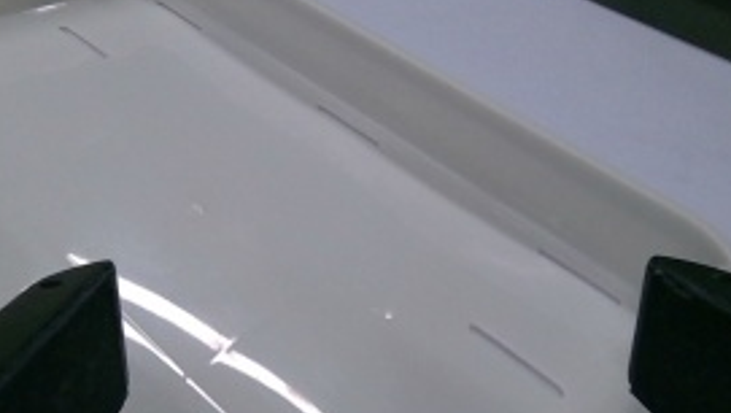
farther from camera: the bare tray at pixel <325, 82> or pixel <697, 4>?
The more distant is pixel <697, 4>.
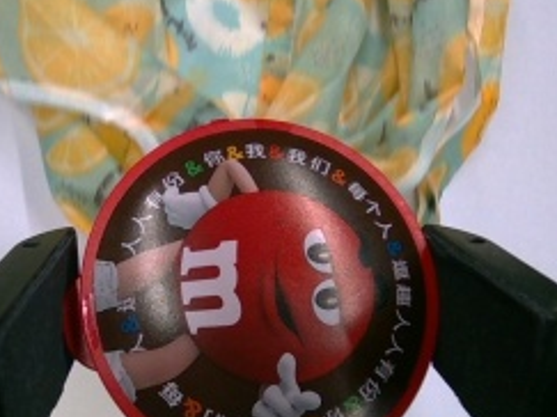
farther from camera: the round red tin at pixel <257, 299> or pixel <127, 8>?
The more distant is pixel <127, 8>.
